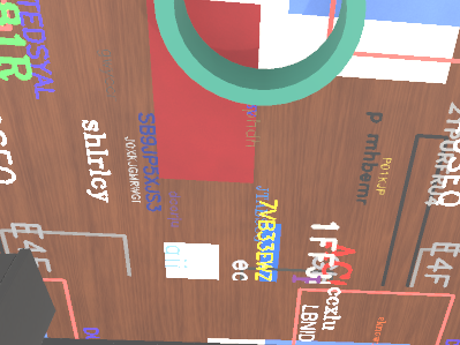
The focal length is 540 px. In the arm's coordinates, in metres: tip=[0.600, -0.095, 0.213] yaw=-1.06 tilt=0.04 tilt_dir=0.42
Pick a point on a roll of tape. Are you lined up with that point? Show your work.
Roll of tape: pixel (233, 73)
Spot straight below the gripper: (292, 1)
Error right in the picture ≈ -0.029 m
Error up in the picture ≈ -0.032 m
Picture right, in the arm's axes = (cos(yaw), sin(yaw)) = (cos(-1.06), sin(-1.06)) = (0.489, -0.872)
Picture up, in the arm's axes = (-sin(yaw), cos(yaw)) = (0.872, 0.489)
Move = error right × picture right + error up × picture up = -0.029 × (0.489, -0.872) + (-0.032) × (0.872, 0.489) = (-0.042, 0.010) m
Goal = tip + move = (0.600, -0.095) + (-0.042, 0.010) = (0.558, -0.085) m
Length of the move = √((-0.042)² + 0.010²) = 0.043 m
Lined up (within 0.02 m)? 0.043 ≥ 0.02, so no
